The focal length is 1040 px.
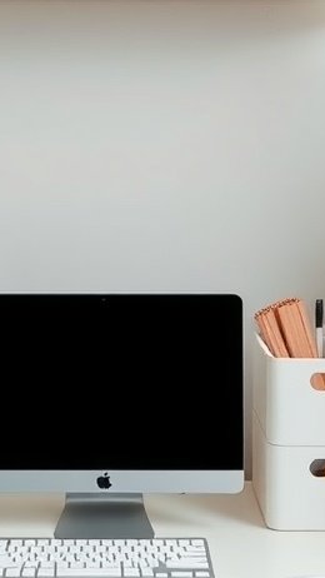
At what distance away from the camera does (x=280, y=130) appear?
1814 mm

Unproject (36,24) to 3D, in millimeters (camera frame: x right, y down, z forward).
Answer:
(-216, -456, 1755)

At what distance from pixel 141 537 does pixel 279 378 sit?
0.31 meters

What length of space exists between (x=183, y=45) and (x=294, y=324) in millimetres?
519

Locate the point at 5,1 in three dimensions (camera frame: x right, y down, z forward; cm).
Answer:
(-27, -49, 174)

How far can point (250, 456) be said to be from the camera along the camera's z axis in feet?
6.21

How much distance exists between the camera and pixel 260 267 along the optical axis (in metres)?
1.85

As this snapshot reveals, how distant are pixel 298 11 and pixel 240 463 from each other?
765 millimetres

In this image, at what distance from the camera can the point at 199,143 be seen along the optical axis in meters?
1.81

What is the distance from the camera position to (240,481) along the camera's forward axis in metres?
1.62

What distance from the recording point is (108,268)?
1.83 m

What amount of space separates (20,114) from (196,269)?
410 mm

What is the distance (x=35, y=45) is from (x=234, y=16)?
1.14 feet

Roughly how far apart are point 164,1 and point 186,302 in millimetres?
534

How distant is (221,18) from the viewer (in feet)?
5.82

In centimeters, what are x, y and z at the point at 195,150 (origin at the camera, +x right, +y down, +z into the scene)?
(6, -24, 181)

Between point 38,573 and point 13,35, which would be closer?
point 38,573

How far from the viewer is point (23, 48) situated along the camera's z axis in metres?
1.76

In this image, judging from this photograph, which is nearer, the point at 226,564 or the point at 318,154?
the point at 226,564

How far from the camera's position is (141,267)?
1831mm

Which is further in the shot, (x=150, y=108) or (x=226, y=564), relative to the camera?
(x=150, y=108)
